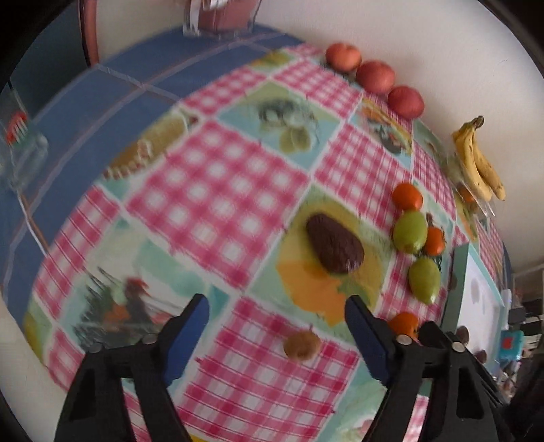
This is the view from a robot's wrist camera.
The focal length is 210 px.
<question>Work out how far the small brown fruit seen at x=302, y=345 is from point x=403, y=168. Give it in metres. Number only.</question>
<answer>0.266</answer>
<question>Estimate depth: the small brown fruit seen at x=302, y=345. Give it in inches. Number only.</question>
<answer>5.2</answer>
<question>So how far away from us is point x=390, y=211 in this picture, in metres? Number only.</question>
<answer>0.216</answer>
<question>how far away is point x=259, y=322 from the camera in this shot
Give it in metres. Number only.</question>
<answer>0.148</answer>
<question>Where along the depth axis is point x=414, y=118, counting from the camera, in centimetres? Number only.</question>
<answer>29.9</answer>
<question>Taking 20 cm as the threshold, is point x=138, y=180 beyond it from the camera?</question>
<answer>nope</answer>
